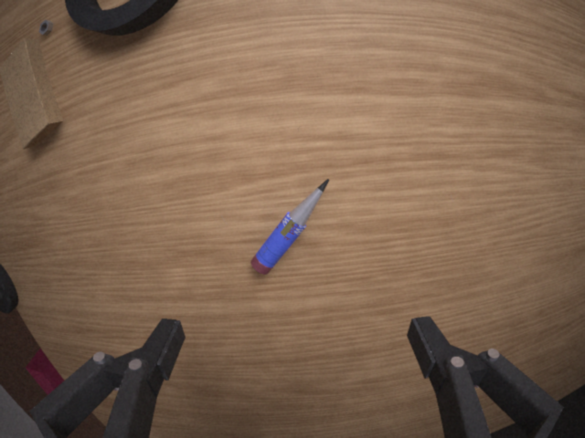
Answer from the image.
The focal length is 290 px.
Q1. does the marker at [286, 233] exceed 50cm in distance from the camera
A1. no

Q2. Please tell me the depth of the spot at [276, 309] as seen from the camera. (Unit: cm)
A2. 26.0cm

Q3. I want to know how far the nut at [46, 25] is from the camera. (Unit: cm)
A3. 15.3cm

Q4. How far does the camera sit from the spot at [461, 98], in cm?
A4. 18.7cm

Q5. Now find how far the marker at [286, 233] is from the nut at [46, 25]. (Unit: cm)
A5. 29.4cm

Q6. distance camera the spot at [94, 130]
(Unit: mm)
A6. 197mm

